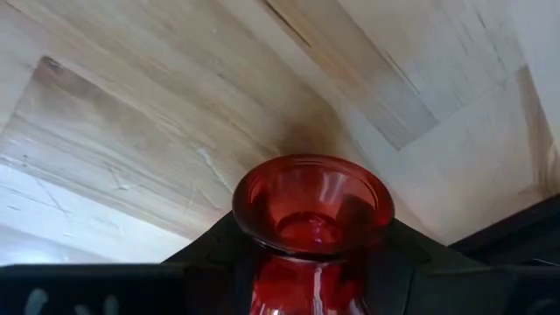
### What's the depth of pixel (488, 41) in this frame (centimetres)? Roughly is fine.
It's roughly 8cm from the lens.

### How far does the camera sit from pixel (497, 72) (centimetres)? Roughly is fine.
Looks like 9cm.

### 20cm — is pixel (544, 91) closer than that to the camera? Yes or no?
yes

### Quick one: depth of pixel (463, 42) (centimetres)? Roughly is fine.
Maybe 8cm.

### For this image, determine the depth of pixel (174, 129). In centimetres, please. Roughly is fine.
Roughly 9cm.

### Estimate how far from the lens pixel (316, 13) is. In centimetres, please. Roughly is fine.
Somewhere near 7cm.

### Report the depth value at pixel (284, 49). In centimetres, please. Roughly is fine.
8cm or so.

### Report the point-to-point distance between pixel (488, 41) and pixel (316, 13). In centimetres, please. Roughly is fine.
5cm or so.

